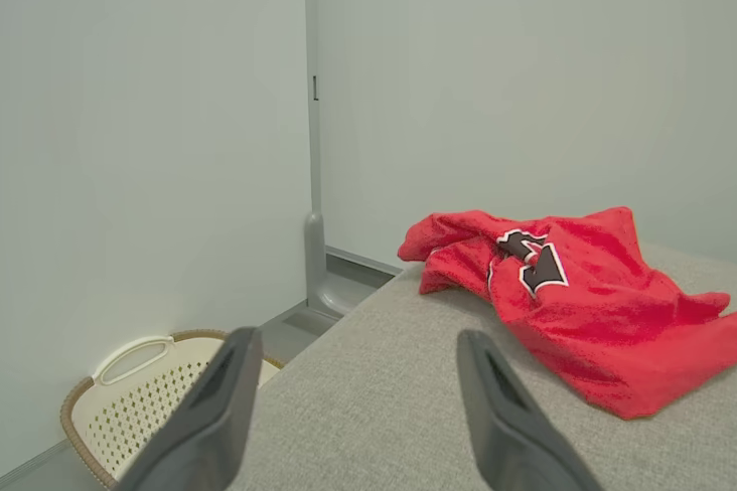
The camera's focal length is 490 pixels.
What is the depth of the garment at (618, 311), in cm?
32.2
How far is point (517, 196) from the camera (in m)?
0.843
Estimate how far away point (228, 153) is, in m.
0.668
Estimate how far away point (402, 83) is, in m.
0.869
